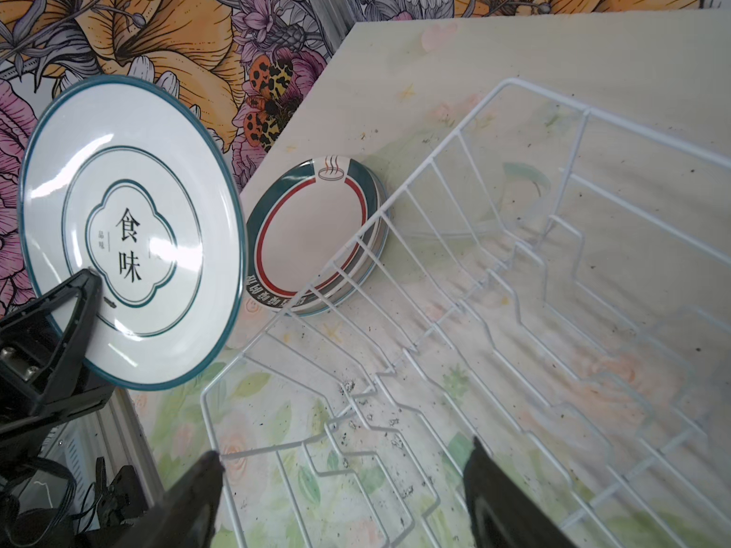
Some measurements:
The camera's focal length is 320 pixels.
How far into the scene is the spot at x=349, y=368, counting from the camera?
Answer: 0.329 m.
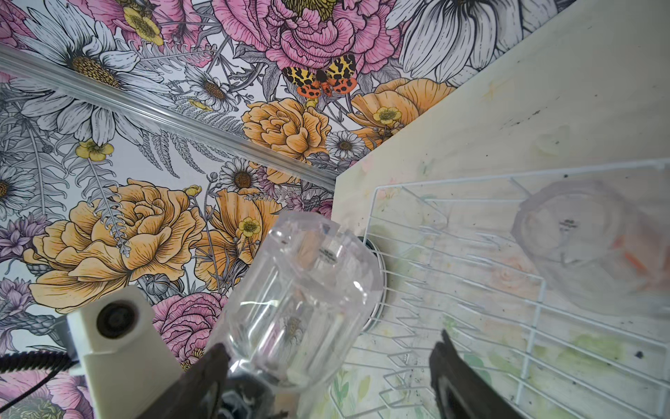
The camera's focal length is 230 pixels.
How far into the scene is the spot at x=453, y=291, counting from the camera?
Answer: 0.354 m.
